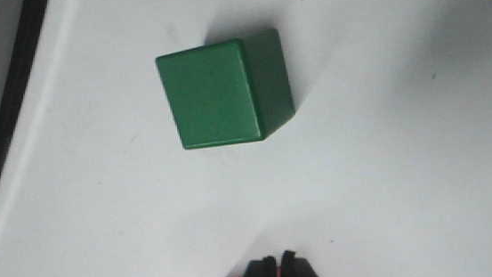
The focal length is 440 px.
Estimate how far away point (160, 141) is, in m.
0.29
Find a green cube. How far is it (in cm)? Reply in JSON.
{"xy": [225, 93], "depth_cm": 20.8}
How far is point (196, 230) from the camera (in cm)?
30.9
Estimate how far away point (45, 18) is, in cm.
29.5
